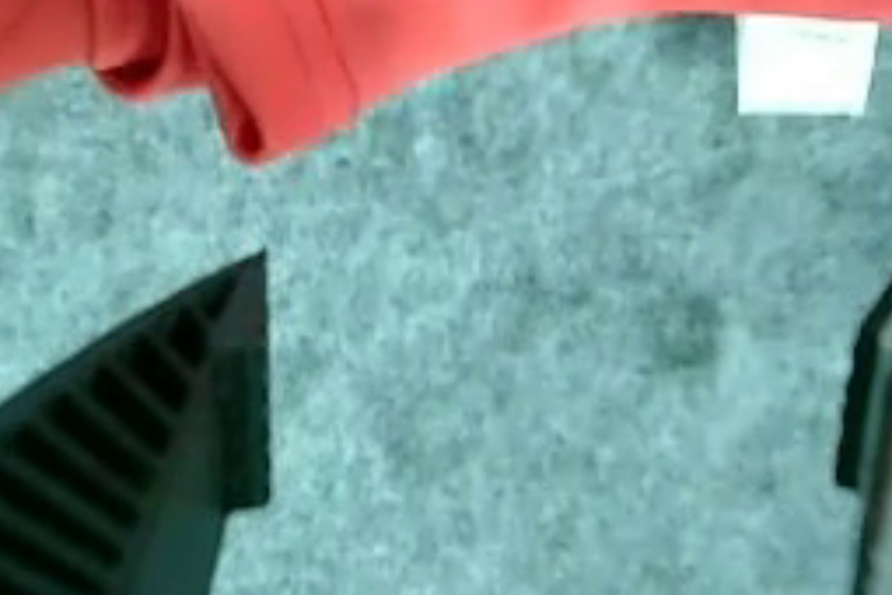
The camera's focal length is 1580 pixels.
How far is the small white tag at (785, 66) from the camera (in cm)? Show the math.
Real span ≈ 1.6 cm
Endpoints: (736, 66), (872, 66)
Span in pixels = 872 - 736 = 136 px
Depth = focal length × real span / span in pixels = 1580 × 1.6 / 136 = 18.6 cm
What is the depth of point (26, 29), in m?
0.164
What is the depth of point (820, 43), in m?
0.187
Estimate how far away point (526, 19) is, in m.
0.162
